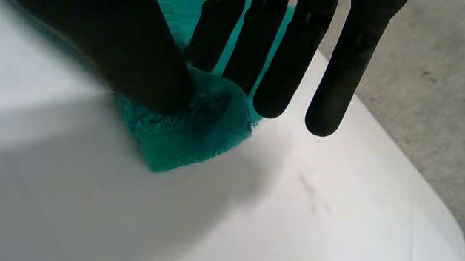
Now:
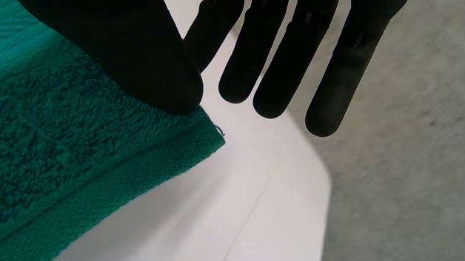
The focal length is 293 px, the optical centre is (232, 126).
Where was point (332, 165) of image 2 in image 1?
[455, 210]
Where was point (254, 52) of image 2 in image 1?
moved
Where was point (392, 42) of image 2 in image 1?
out of view
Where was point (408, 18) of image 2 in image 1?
out of view
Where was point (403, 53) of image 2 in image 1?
out of view
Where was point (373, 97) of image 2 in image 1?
out of view
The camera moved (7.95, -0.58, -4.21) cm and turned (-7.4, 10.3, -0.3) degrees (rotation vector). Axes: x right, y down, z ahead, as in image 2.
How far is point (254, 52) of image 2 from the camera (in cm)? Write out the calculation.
Same point in image 1: it moved, so can't triangulate
Depth ≈ 13.6 cm
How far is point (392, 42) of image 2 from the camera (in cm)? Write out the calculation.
Same point in image 1: out of view, so can't triangulate
Depth ≈ 50.5 cm
